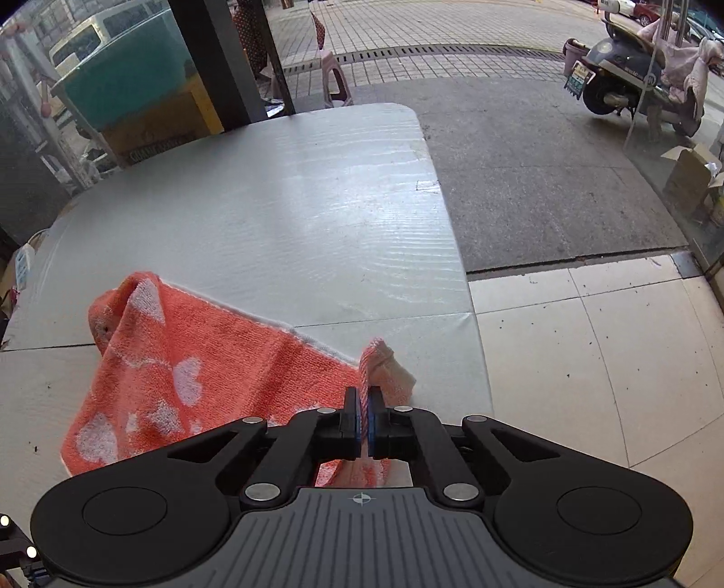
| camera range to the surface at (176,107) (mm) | 469 |
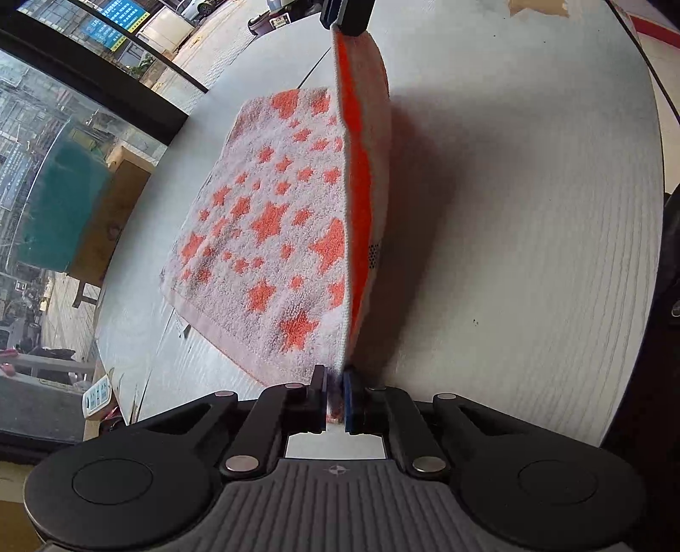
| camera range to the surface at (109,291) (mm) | 440 |
